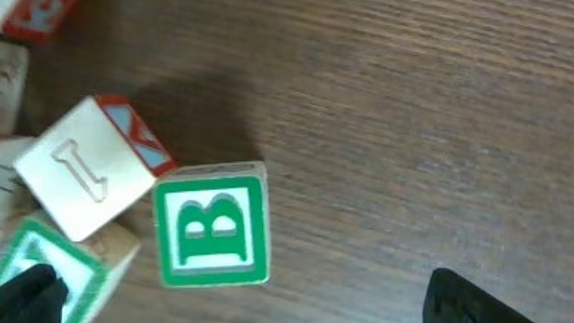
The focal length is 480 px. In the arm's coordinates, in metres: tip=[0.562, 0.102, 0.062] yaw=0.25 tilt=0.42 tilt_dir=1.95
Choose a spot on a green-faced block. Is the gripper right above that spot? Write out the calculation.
Green-faced block: pixel (209, 197)
Spot straight below the gripper: (247, 243)
Offset right in the image ≈ -0.010 m
Offset up in the image ≈ 0.013 m
Image right, in the arm's axes = (cos(yaw), sin(yaw)) = (cos(0.25), sin(0.25)) = (0.969, 0.247)
Image up, in the arm's axes = (-sin(yaw), cos(yaw)) = (-0.247, 0.969)
Move = offset right * image right + offset up * image up = -0.010 * (0.969, 0.247) + 0.013 * (-0.247, 0.969) = (-0.013, 0.010) m
Target = tip + move = (0.562, 0.102) + (-0.013, 0.010) = (0.549, 0.112) m
Length of the move = sqrt((-0.013)^2 + 0.010^2) = 0.016 m
Lined up (within 0.02 m)? 0.016 < 0.02, so yes
